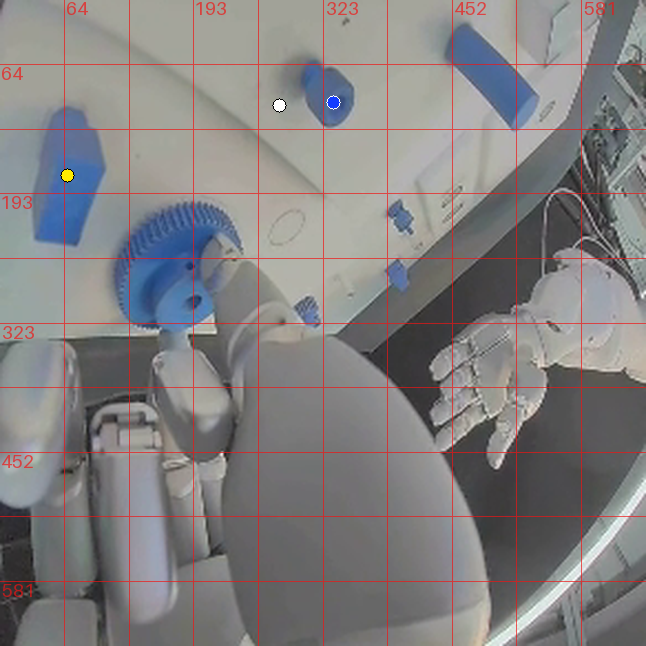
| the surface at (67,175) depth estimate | 4.7 cm |
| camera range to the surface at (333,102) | 8.4 cm |
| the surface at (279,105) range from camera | 8.8 cm |
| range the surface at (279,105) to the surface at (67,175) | 6.5 cm |
